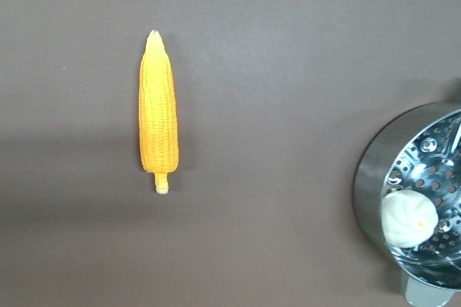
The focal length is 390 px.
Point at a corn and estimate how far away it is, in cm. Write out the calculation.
Pixel: (160, 116)
Edge pixels: (154, 30), (161, 193)
Span in pixels = √((161 − 154)² + (193 − 30)²) = 163 px
Real span ≈ 20.9 cm
Depth = focal length × real span ÷ span in pixels = 390 × 20.9 ÷ 163 = 50.0 cm
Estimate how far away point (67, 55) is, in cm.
51.5
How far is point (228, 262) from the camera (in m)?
0.574
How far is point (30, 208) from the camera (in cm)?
56.4
